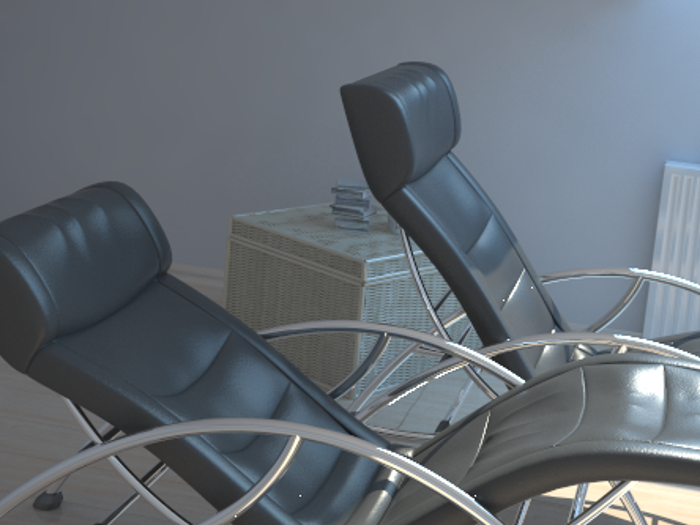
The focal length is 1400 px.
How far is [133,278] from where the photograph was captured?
11.6 feet

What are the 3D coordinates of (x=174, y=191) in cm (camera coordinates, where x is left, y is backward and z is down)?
(78, -634, -32)

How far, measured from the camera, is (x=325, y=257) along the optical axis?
5034 mm

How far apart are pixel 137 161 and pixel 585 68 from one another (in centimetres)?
206

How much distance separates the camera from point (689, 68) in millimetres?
5620

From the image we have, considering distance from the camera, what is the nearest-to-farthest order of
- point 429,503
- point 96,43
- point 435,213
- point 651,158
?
point 429,503, point 435,213, point 651,158, point 96,43

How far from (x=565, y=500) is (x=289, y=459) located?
161 centimetres

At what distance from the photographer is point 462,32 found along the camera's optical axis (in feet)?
19.1

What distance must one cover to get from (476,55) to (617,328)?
131cm

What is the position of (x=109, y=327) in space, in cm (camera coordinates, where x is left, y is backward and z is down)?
(56, -335, 15)

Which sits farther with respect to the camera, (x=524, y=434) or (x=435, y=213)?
(x=435, y=213)

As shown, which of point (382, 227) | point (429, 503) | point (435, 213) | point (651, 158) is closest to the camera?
point (429, 503)

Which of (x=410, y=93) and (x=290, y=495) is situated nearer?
(x=290, y=495)

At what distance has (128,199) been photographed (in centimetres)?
365

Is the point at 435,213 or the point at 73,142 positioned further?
the point at 73,142

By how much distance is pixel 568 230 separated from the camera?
5906mm

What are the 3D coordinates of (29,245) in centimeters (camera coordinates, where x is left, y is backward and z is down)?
(70, -315, -4)

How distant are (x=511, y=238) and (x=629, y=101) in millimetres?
1594

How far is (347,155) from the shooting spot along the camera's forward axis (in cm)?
609

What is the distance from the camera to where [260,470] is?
3.19m

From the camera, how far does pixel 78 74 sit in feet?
20.8

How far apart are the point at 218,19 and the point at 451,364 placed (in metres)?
2.78

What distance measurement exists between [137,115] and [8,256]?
333 centimetres
